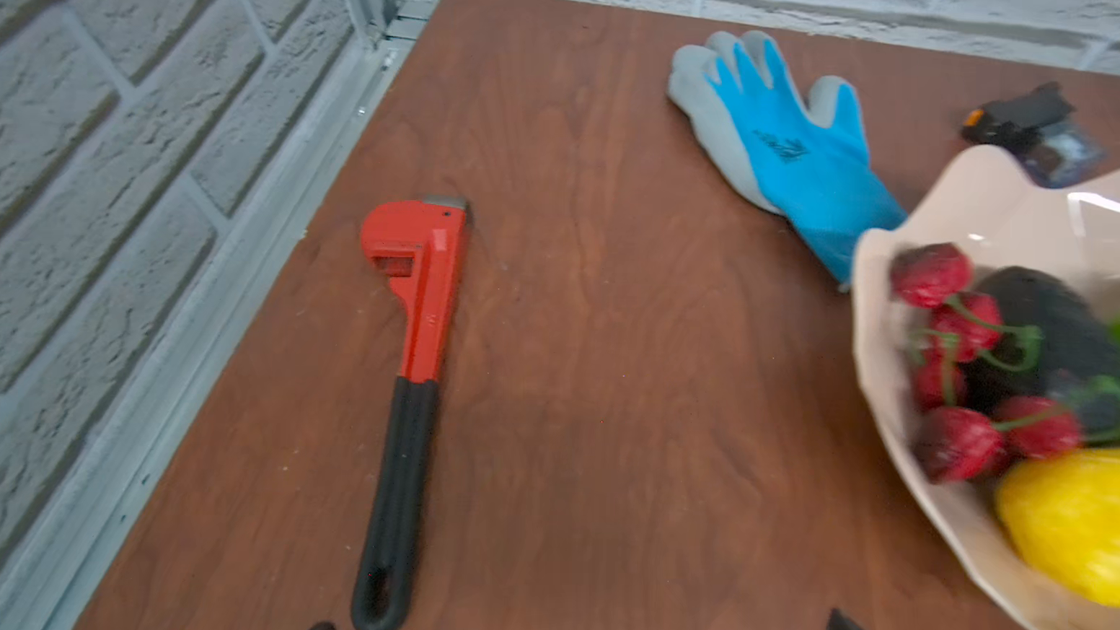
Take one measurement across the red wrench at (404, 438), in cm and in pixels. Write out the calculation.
True size: about 21.8 cm
Edge pixels: (397, 629), (415, 200)
Size in pixels = sqrt((415 - 397)^2 + (629 - 200)^2) = 429 px
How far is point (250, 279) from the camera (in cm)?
34.2
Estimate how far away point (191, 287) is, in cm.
31.6
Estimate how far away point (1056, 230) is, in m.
0.261
